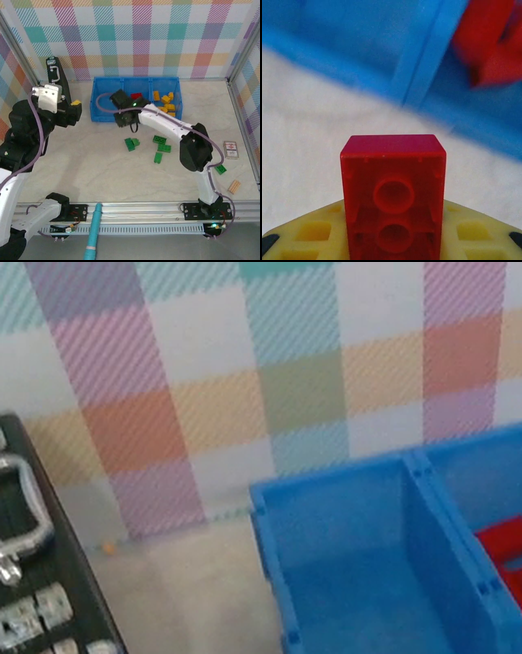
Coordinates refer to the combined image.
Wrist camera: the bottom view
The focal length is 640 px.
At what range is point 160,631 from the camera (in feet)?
1.99

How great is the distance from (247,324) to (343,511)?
19.8cm

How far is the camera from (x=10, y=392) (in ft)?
1.97

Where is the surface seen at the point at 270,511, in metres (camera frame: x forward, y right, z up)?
(0.588, 0.010, -0.049)

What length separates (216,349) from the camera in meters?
0.61

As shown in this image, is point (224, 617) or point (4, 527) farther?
point (224, 617)

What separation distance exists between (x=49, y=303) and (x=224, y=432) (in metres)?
0.21

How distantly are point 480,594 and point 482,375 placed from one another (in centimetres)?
32.2

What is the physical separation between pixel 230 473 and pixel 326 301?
0.702 ft

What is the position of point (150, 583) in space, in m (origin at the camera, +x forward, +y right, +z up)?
(0.655, -0.112, -0.128)

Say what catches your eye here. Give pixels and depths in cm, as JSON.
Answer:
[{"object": "black case", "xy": [59, 649], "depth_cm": 34.2}]

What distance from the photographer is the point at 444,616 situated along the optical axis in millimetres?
543

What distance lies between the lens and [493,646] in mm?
438

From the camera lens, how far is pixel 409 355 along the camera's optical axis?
2.167ft

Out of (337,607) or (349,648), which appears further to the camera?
(337,607)

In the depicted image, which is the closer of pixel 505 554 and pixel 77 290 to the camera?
pixel 77 290

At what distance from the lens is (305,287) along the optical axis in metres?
0.60

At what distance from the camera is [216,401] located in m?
0.65
